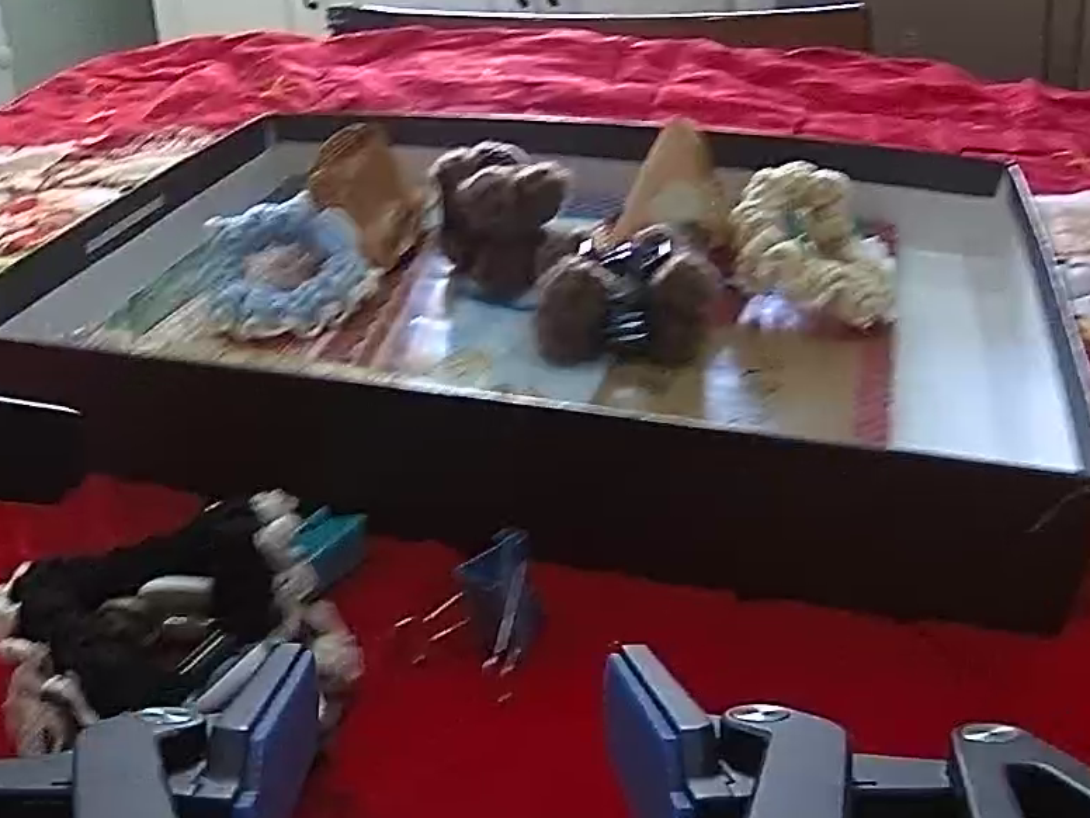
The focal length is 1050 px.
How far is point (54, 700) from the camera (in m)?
0.17
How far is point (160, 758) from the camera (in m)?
0.09
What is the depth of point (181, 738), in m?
0.09
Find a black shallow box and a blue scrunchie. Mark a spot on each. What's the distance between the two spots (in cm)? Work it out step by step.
Black shallow box: pixel (978, 513), depth ≈ 19.3 cm
Blue scrunchie: pixel (253, 311), depth ≈ 33.0 cm
Gap across the image ≈ 17.9 cm
Depth gap = 33.0 − 19.3 = 13.7 cm
Distance = √(gap across the image² + depth gap²) = √(17.9² + 13.7²) = 22.5 cm
